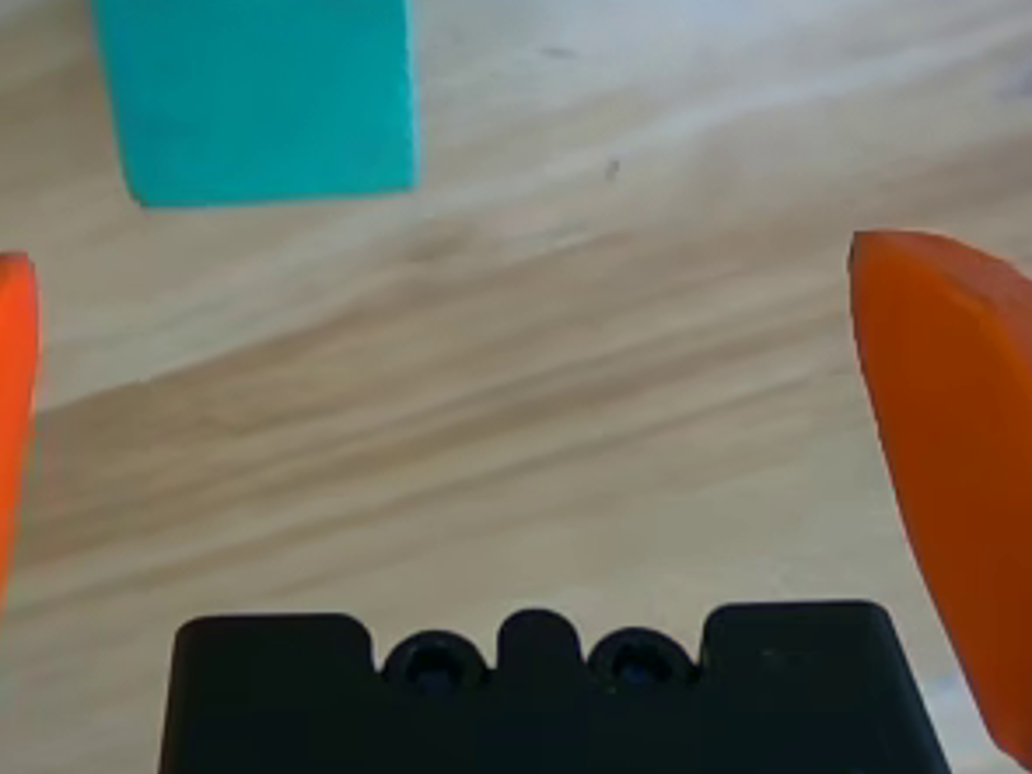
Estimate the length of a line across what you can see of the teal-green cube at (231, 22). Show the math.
Actual span ≈ 4.0 cm
Edges: (100, 33), (407, 8)
Span in pixels = √((407 - 100)² + (33 - 8)²) = 308 px
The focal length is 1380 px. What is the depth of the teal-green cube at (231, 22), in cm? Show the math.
Depth = focal length · actual span / span in pixels = 1380 · 4.0 / 308 = 17.9 cm
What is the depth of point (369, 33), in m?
0.18
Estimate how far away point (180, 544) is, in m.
0.28
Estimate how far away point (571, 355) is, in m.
0.25
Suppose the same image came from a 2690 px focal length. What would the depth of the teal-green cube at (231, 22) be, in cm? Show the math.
Depth = focal length · actual span / span in pixels = 2690 · 4.0 / 308 = 34.9 cm
